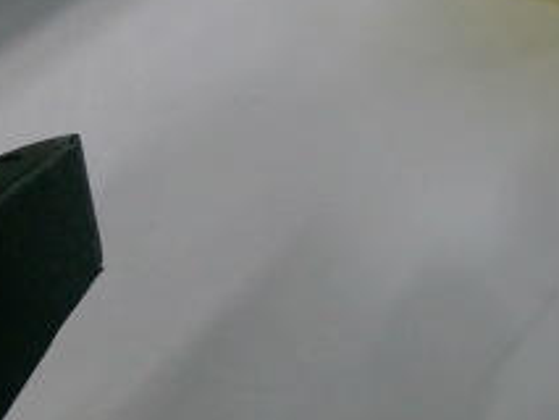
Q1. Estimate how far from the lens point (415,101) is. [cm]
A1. 15 cm

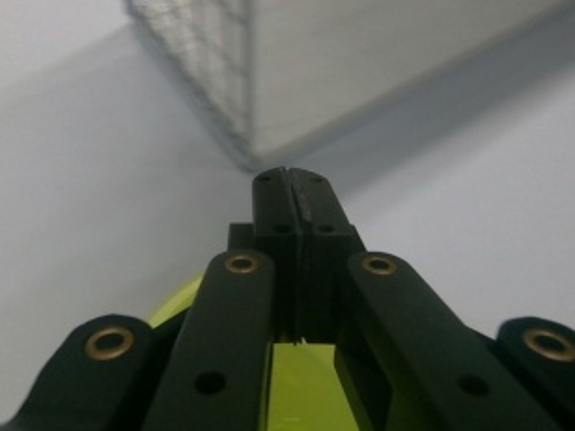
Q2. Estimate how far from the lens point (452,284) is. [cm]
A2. 20 cm

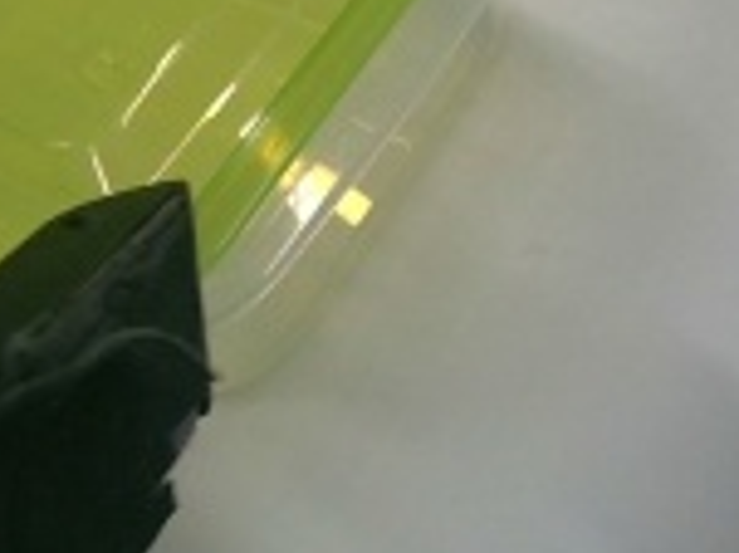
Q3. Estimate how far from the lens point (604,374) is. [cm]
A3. 15 cm

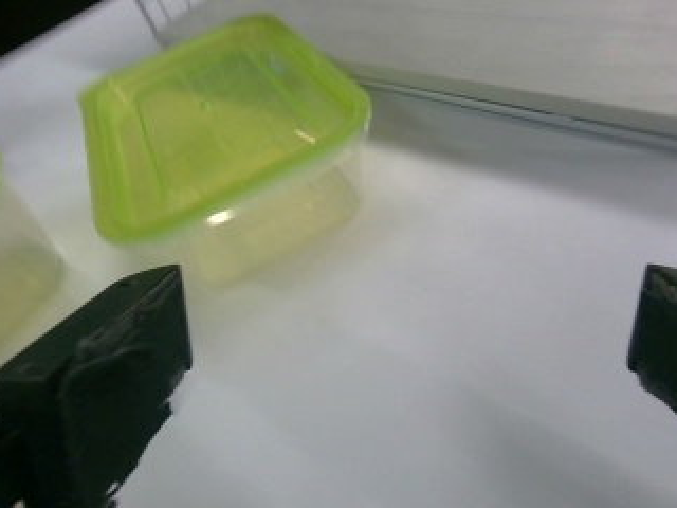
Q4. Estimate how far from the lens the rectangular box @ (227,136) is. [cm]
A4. 27 cm

